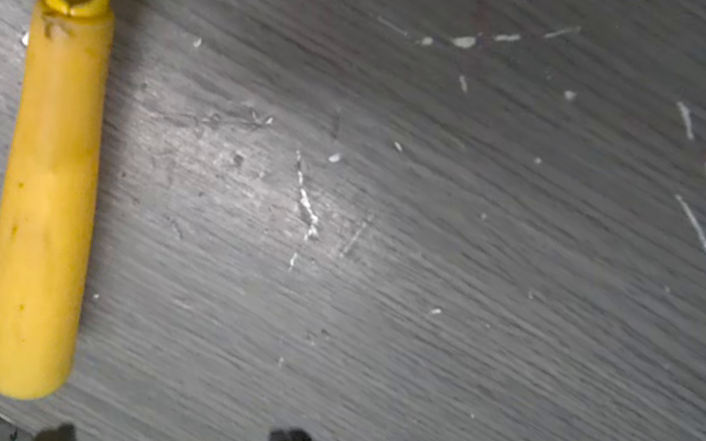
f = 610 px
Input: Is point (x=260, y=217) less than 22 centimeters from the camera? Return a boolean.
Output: true
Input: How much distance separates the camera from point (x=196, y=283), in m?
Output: Depth: 0.17 meters.
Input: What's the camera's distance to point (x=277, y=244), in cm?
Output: It's roughly 16 centimeters from the lens.
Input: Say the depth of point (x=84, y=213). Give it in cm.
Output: Approximately 13 centimeters.
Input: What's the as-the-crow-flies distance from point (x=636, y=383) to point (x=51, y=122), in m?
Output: Estimated: 0.16 meters.
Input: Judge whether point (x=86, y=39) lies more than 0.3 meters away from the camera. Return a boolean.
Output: false
